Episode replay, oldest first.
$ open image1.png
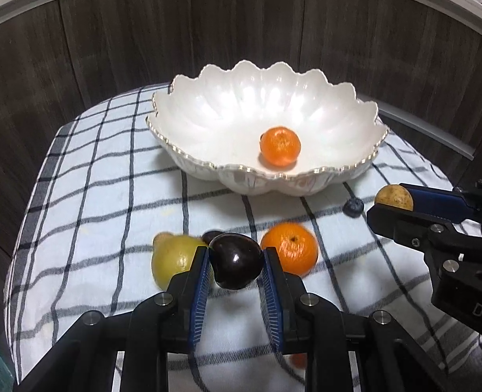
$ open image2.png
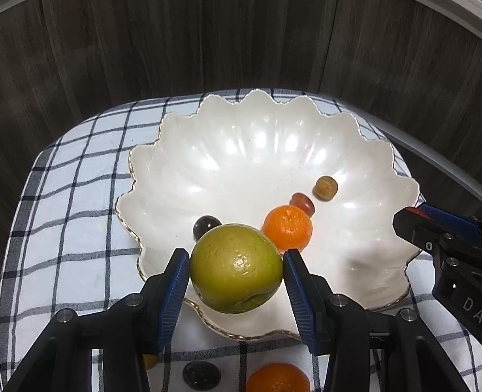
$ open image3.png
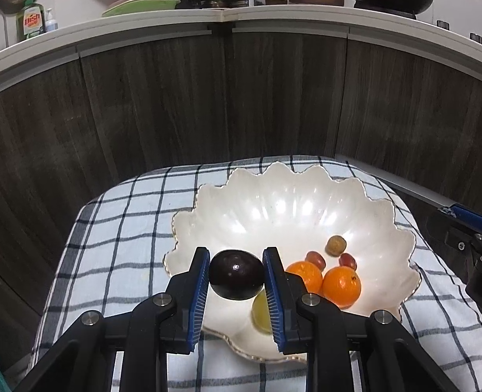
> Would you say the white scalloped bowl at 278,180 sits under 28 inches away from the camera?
yes
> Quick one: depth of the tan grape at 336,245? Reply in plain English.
The camera is 11.4 inches from the tan grape at 336,245.
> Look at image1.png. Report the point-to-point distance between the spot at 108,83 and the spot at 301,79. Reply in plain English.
It comes to 19.1 inches.
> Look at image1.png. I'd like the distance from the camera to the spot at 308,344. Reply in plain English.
Its depth is about 2.6 inches.
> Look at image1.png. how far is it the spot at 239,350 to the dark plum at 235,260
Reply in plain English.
They're about 3.5 inches apart.
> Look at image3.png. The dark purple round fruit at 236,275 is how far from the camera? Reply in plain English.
I'd estimate 4.3 inches.
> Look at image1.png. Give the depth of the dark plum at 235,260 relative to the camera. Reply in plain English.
Maybe 4.3 inches.
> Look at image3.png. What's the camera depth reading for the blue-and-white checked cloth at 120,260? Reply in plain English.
I'd say 11.8 inches.
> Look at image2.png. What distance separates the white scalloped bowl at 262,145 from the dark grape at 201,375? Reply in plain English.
10.2 inches
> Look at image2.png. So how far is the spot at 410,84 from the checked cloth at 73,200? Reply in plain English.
Around 25.3 inches.
